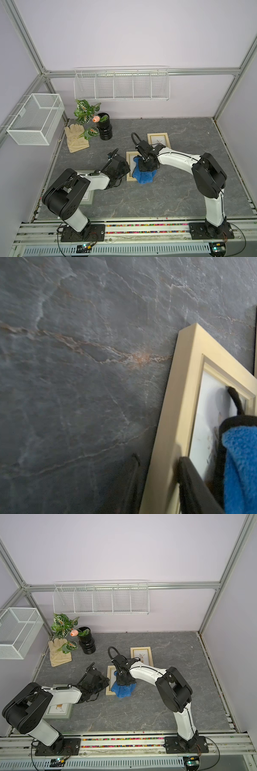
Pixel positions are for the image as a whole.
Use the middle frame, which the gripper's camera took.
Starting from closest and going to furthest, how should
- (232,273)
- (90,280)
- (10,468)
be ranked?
1. (10,468)
2. (90,280)
3. (232,273)

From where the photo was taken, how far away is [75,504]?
8.5 cm

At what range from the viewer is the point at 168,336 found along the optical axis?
12.0cm

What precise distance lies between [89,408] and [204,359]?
9.5cm

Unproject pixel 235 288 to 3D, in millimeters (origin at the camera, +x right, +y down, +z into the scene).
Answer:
(152, -131, 181)

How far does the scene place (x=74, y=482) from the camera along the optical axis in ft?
0.279

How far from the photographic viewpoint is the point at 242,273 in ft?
0.644

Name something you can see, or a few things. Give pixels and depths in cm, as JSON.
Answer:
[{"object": "bench", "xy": [58, 368], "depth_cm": 8.6}, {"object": "rail", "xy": [171, 413], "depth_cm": 10.1}]

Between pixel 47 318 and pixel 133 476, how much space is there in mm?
92

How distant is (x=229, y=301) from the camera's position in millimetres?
172

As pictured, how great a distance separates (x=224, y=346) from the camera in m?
0.157

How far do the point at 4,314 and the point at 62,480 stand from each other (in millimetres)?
82

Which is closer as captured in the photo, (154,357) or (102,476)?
(102,476)

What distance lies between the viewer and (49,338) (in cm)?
8.6

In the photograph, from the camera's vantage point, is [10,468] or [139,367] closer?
[10,468]

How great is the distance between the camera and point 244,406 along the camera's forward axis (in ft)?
0.498

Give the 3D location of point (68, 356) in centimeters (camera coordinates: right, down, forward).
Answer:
(-3.3, -1.5, 8.9)

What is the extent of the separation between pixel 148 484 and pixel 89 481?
38 millimetres
